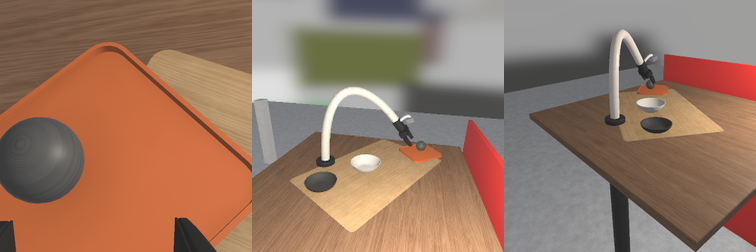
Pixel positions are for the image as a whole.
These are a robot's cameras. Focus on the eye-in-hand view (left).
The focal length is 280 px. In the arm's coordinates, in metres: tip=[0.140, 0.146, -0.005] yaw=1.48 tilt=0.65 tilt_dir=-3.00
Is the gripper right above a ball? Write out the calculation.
Ball: at (39, 160)
Where the gripper would land if it went straight down: (120, 243)
Offset right in the image ≈ -0.037 m
Offset up in the image ≈ 0.043 m
Image right, in the arm's axes = (cos(yaw), sin(yaw)) = (cos(1.48), sin(1.48)) = (0.091, 0.996)
Image up, in the arm's axes = (-sin(yaw), cos(yaw)) = (-0.996, 0.091)
Move = offset right × image right + offset up × image up = -0.037 × (0.091, 0.996) + 0.043 × (-0.996, 0.091) = (-0.046, -0.033) m
New position = tip + move = (0.140, 0.146) + (-0.046, -0.033) = (0.094, 0.113) m
Length of the move = √((-0.046)² + (-0.033)²) = 0.057 m
Lined up (within 0.02 m)? 0.057 ≥ 0.02, so no
